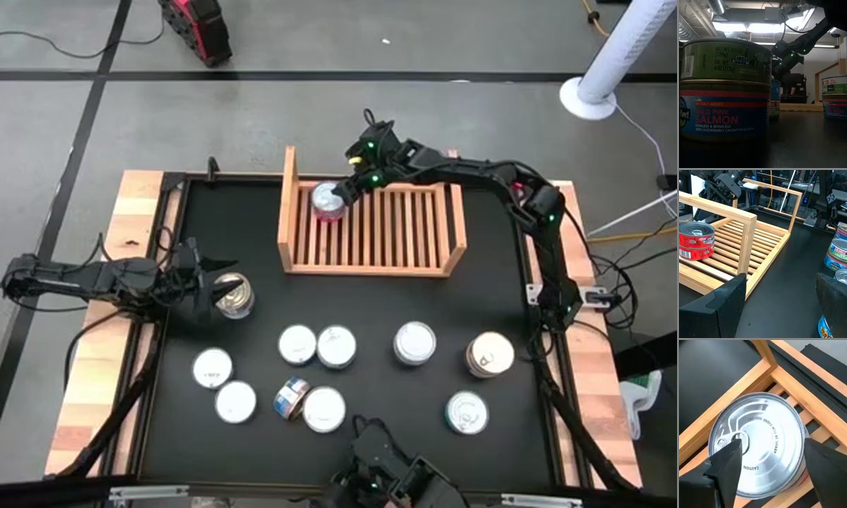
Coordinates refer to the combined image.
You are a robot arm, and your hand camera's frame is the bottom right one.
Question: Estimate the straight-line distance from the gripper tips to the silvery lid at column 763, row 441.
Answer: 2.1 centimetres.

